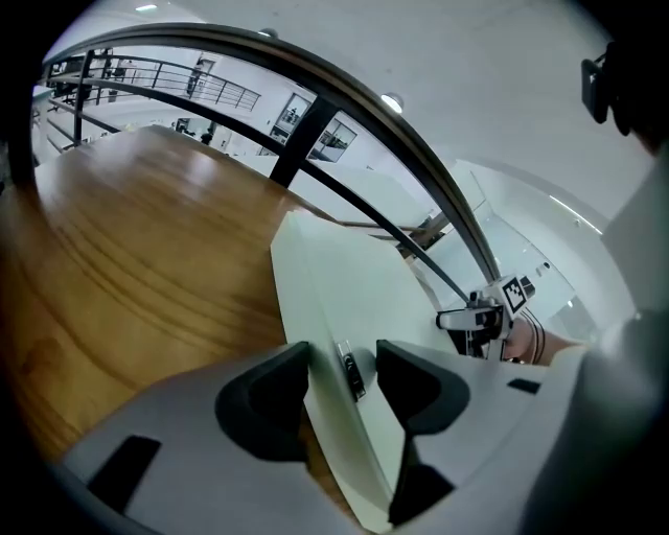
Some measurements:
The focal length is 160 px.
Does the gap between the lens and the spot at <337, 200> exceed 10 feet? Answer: Nope
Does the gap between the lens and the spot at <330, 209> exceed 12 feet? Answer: Nope
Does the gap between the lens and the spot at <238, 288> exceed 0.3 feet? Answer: Yep
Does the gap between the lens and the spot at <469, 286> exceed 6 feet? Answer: Yep
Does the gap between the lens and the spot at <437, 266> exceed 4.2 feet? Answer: Nope
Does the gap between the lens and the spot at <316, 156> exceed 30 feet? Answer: Nope
